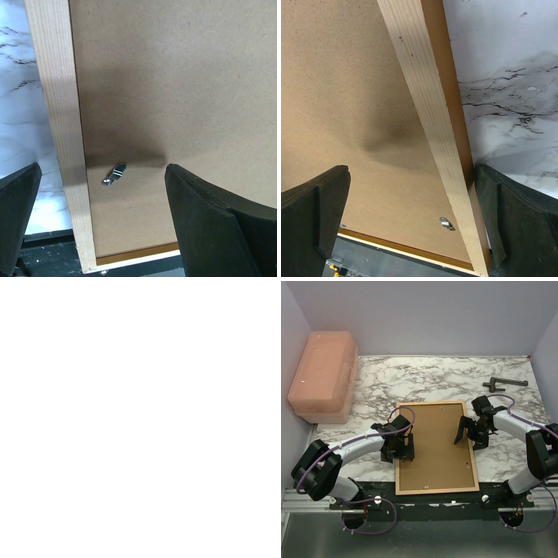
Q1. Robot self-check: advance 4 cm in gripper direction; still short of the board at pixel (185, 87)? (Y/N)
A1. N

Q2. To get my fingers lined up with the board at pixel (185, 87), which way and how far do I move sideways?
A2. Right by 4.6 cm

